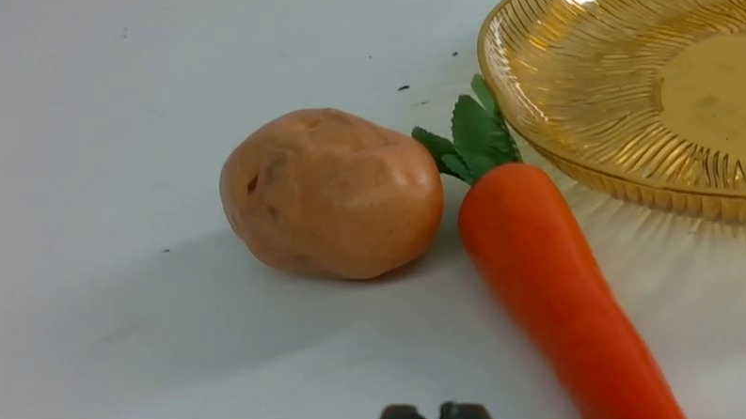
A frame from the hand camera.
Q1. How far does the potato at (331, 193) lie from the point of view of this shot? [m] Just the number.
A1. 0.298

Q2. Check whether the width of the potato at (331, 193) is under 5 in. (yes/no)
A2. yes

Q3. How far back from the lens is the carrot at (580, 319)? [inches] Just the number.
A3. 10.3

